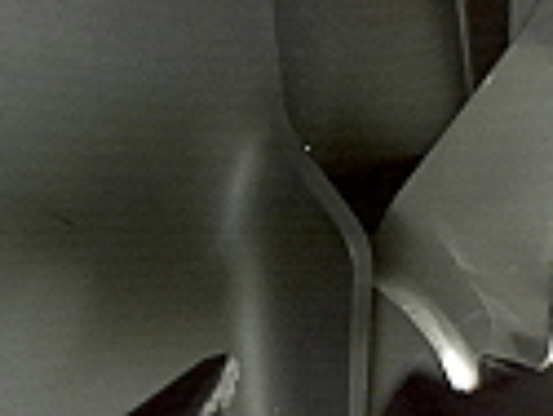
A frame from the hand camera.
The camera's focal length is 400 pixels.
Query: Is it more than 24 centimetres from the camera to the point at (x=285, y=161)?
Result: nope
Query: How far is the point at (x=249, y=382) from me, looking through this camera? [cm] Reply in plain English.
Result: From the lens, the point at (x=249, y=382) is about 17.7 centimetres away.
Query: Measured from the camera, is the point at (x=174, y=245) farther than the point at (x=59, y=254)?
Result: yep
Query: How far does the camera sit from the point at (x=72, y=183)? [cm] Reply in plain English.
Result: The range from the camera to the point at (x=72, y=183) is 13.5 centimetres.
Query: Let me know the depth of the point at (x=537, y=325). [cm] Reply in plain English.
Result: Relative to the camera, the point at (x=537, y=325) sits at a depth of 12.5 centimetres.
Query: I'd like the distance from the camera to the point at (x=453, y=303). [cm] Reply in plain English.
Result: The point at (x=453, y=303) is at a depth of 14.6 centimetres.
